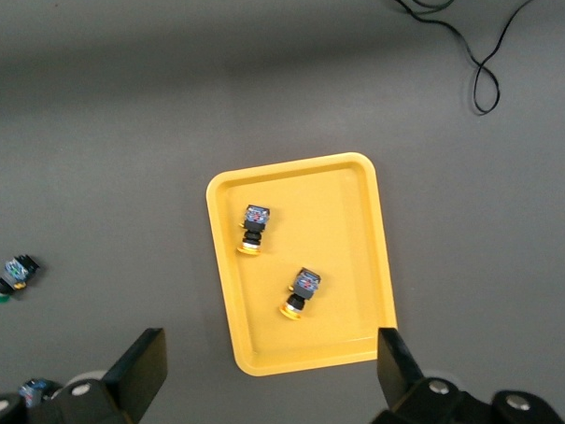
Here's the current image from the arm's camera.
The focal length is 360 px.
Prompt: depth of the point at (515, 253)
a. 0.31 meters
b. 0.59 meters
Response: b

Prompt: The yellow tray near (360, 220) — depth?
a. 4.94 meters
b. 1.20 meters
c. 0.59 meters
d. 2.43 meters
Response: c

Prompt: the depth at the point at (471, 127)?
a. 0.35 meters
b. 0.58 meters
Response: b

